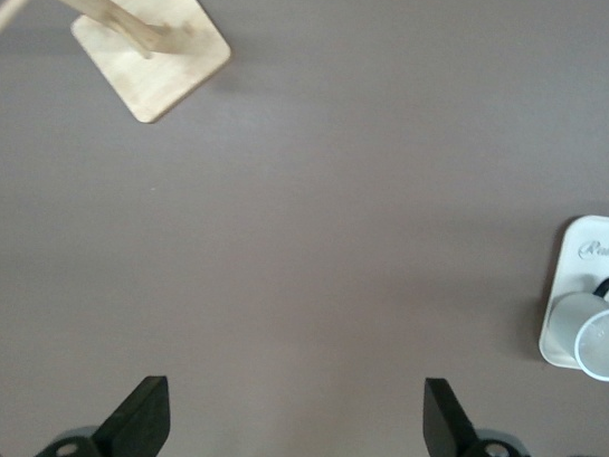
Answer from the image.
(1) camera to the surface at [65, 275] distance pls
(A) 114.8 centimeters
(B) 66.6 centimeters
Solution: (B) 66.6 centimeters
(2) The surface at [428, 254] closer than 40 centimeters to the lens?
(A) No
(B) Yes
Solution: (A) No
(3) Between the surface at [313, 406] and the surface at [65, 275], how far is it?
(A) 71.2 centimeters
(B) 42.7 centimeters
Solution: (B) 42.7 centimeters
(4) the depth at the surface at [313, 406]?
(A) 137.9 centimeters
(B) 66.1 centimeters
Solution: (B) 66.1 centimeters
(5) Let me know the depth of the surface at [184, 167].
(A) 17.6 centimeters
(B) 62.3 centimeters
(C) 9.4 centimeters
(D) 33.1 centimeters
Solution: (B) 62.3 centimeters
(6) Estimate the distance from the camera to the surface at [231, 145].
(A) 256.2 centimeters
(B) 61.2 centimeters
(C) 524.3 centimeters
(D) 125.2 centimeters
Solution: (B) 61.2 centimeters
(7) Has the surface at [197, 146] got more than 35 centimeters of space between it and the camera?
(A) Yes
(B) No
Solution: (A) Yes
